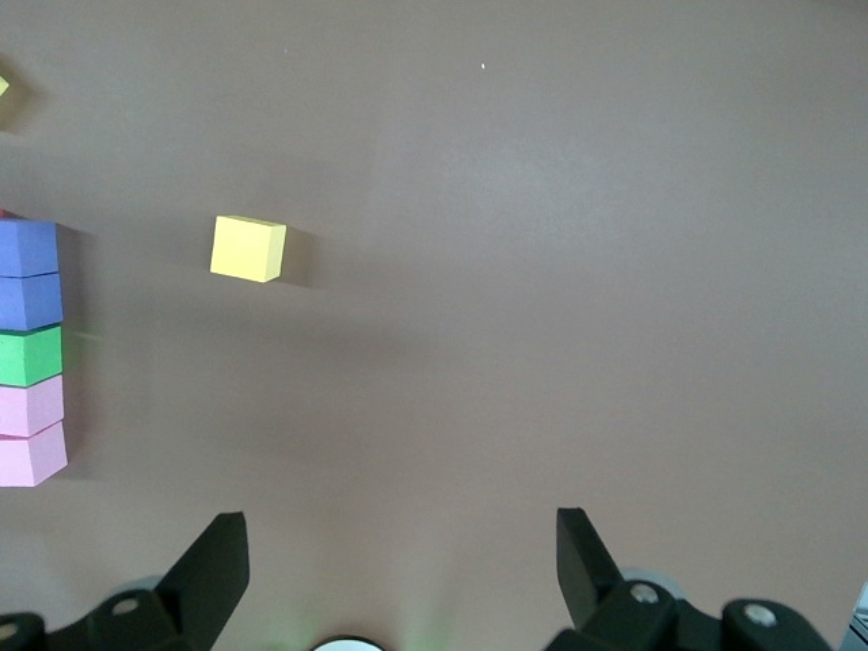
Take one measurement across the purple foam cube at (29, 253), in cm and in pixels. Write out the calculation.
Real span ≈ 6.2 cm
Endpoints: (29, 220), (29, 275)
Span in the image = 275 − 220 = 55 px
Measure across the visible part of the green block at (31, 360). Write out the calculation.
Real span ≈ 6.4 cm
Endpoints: (31, 331), (31, 385)
Span in the image = 385 − 331 = 54 px
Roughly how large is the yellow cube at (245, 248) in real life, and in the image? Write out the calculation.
Real span ≈ 7.3 cm
Endpoints: (215, 243), (282, 254)
Span in the image = √((282 − 215)² + (254 − 243)²) = 68 px
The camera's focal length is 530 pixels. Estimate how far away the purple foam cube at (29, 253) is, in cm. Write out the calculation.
Distance from the camera = focal length × real span / span in the image = 530 × 6.2 / 55 = 59.7 cm
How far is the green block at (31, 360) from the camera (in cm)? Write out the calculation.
Distance from the camera = focal length × real span / span in the image = 530 × 6.4 / 54 = 62.8 cm
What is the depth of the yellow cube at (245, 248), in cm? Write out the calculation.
Distance from the camera = focal length × real span / span in the image = 530 × 7.3 / 68 = 56.9 cm
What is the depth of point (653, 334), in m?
0.65
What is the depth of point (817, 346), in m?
0.65
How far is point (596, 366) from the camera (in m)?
0.66
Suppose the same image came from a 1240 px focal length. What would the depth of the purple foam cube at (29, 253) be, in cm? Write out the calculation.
Distance from the camera = focal length × real span / span in the image = 1240 × 6.2 / 55 = 139.8 cm
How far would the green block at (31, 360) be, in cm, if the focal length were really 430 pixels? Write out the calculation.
Distance from the camera = focal length × real span / span in the image = 430 × 6.4 / 54 = 51.0 cm
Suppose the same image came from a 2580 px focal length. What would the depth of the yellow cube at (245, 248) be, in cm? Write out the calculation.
Distance from the camera = focal length × real span / span in the image = 2580 × 7.3 / 68 = 277.0 cm
